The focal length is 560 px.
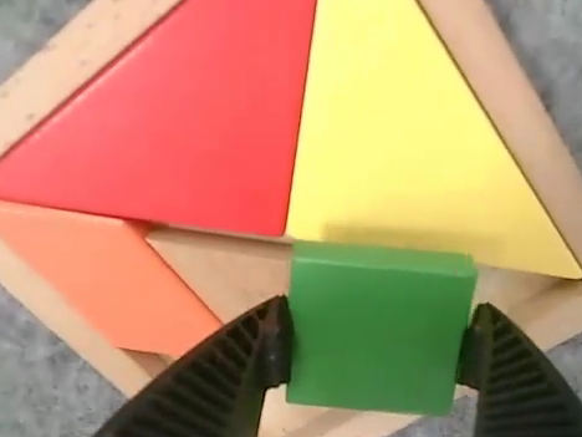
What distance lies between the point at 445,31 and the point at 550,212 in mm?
49

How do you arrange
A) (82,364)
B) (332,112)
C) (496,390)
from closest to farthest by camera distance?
(496,390), (332,112), (82,364)

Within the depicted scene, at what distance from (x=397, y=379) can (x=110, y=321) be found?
7.4 cm

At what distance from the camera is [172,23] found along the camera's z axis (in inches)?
4.65

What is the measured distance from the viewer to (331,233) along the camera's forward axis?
13.4 centimetres

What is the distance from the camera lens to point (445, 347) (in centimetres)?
11.7

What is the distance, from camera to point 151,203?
0.133 m

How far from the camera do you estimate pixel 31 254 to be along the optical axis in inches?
5.49

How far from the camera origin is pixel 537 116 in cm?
12.2

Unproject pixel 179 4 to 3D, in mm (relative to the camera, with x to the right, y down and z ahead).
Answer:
(-22, -43, 117)

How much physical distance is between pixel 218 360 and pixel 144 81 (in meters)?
0.061

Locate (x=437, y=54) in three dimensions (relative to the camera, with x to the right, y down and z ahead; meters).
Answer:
(0.031, -0.034, 0.117)

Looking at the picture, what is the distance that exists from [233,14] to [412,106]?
42mm

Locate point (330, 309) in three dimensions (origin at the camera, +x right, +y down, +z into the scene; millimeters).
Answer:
(8, 19, 117)

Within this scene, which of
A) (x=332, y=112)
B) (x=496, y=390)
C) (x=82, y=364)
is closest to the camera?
(x=496, y=390)

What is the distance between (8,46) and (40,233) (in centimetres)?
4.2

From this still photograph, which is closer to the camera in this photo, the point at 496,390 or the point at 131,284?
the point at 496,390

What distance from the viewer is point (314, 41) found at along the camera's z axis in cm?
11.8

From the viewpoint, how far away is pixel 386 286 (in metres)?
0.114

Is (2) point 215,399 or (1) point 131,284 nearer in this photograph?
(2) point 215,399

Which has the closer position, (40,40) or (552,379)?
(552,379)

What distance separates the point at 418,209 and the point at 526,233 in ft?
0.087

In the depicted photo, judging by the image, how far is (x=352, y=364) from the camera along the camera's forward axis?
0.401 feet
